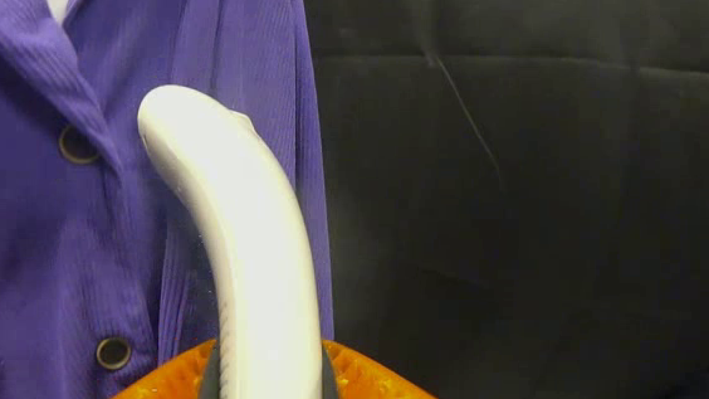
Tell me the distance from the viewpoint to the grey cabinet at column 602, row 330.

no grey cabinet in this image

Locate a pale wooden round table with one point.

not in this picture

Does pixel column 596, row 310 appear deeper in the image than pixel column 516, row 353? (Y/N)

N

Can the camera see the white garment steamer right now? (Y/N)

Y

